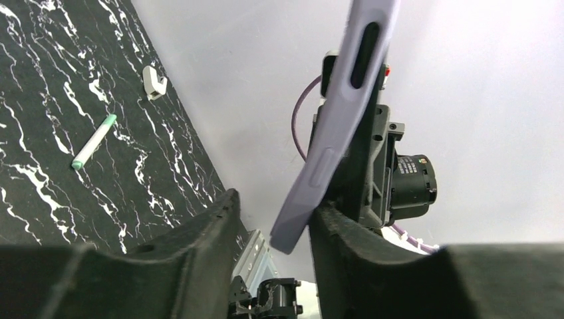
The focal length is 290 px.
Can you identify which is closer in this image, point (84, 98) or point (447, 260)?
point (447, 260)

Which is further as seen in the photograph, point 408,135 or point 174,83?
point 174,83

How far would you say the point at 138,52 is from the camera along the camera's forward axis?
0.600m

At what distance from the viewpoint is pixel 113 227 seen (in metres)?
0.391

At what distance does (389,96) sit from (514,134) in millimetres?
275

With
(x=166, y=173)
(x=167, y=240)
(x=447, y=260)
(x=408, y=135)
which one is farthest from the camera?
(x=408, y=135)

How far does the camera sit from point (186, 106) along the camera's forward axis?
0.706 m

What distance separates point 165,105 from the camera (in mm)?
622

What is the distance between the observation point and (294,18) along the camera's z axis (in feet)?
2.074

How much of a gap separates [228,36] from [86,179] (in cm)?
45.2

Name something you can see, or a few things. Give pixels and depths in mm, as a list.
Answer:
- case [332, 126]: 102 mm
- green-tipped pen [93, 141]: 406 mm
- white hook [154, 81]: 574 mm

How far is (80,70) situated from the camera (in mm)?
440

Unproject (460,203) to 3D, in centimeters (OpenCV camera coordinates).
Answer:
(43.8, 9.9, 68.0)

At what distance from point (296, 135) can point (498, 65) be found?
0.439 meters

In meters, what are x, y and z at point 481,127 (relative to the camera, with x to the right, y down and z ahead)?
(0.443, -0.076, 0.615)

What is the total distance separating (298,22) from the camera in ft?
2.077

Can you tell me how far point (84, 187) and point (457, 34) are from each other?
0.706m

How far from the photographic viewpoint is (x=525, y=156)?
618 mm
